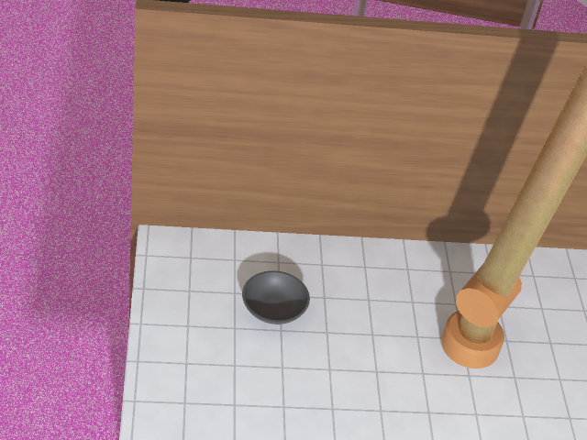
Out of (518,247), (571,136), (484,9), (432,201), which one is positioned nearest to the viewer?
(571,136)

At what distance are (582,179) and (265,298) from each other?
45.7cm

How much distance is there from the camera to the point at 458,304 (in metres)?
1.365

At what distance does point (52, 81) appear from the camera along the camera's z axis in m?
3.117

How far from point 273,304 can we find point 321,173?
18.5 cm

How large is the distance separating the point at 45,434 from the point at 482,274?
4.189ft

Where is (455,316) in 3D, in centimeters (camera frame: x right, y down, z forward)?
(20.8, 12.4, 143.0)

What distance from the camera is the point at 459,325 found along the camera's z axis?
1.411 meters

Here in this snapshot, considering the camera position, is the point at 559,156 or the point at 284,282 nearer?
the point at 559,156

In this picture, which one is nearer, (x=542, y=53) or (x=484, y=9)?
(x=542, y=53)

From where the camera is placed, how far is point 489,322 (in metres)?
1.349

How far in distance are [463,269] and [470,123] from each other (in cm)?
22.6

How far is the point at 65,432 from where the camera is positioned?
2.310 meters

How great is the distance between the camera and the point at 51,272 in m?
2.615

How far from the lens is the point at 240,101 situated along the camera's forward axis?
1383 mm

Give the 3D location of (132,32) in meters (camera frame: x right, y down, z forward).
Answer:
(-0.481, -0.560, 3.322)

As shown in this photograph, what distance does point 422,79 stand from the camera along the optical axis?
4.491 feet
